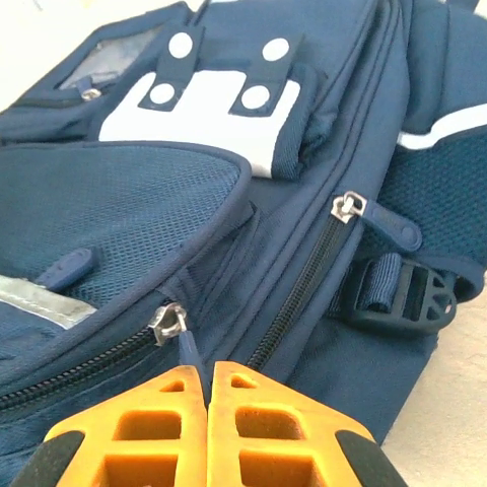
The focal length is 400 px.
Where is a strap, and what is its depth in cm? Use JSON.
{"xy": [390, 293], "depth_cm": 15.7}
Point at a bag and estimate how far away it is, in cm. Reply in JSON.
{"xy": [209, 166], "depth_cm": 14.9}
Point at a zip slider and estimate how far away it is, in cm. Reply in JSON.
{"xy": [401, 230], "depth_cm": 16.5}
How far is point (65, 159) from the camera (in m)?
0.181
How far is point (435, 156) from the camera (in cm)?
18.1
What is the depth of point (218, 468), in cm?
5.5
